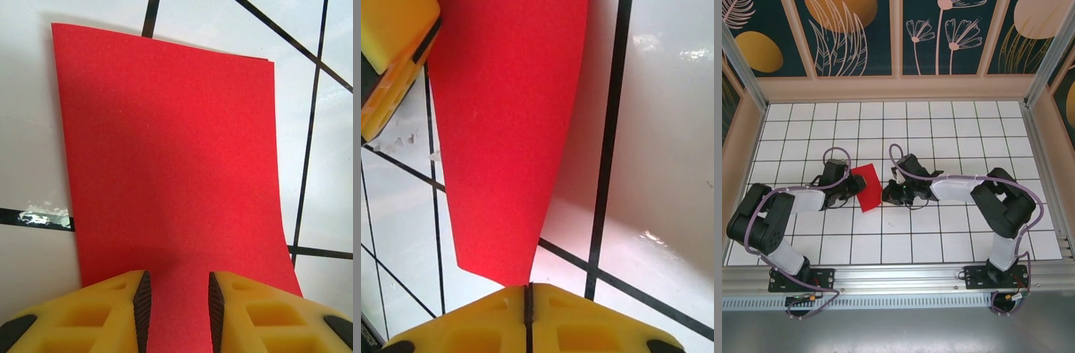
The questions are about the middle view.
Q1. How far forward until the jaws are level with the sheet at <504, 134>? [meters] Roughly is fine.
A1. 0.06 meters.

